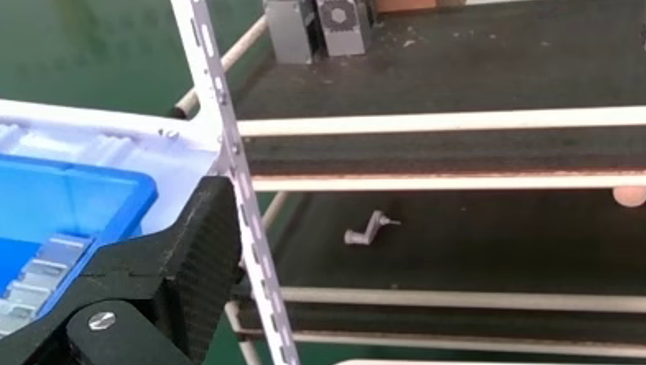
[INFO] measured depth of the rack at (515, 112) (centimetres): 112.5
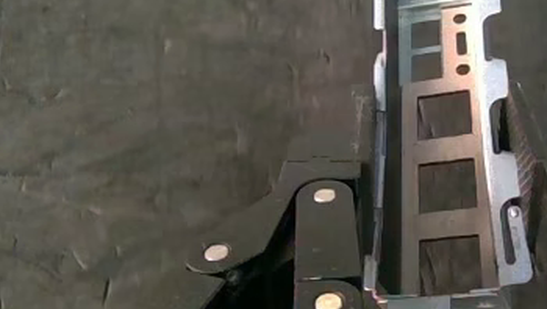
[INFO] measured depth of the black container at (50, 114) (centimetres): 22.1
